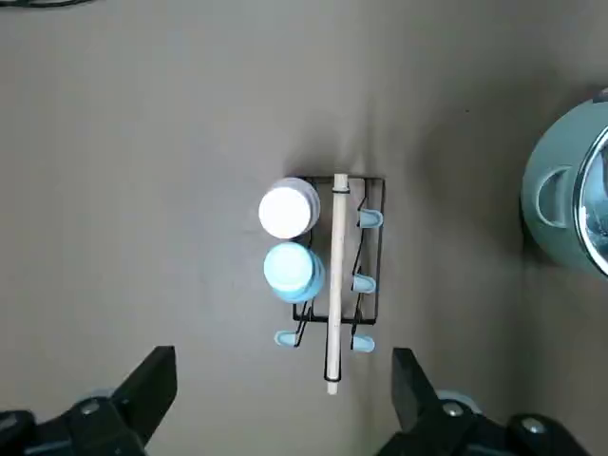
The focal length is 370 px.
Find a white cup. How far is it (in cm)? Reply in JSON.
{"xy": [290, 206], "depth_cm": 40.2}
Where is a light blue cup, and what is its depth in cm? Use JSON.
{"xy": [294, 271], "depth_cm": 41.9}
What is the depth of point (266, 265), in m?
0.426
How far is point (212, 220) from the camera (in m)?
0.580
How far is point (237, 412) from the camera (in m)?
0.638
